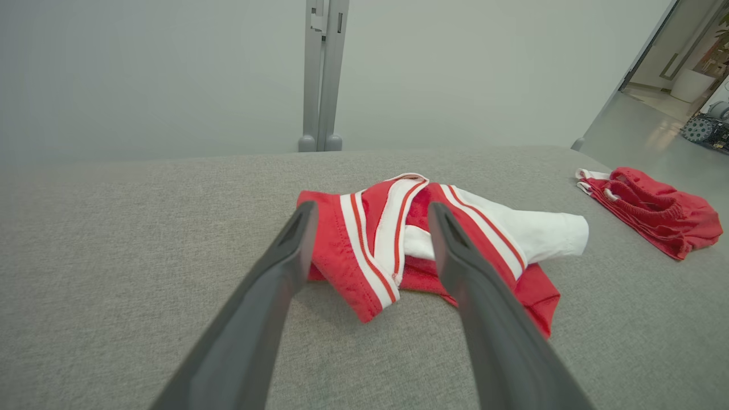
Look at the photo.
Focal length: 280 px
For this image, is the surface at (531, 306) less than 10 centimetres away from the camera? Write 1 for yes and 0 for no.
0
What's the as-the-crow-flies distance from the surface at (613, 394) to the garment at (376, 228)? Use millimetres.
209 millimetres
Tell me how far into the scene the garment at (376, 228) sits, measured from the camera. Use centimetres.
19.2 centimetres
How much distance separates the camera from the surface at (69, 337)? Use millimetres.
156 millimetres
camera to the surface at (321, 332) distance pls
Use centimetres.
18.4 centimetres
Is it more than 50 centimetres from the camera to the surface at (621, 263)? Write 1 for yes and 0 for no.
0
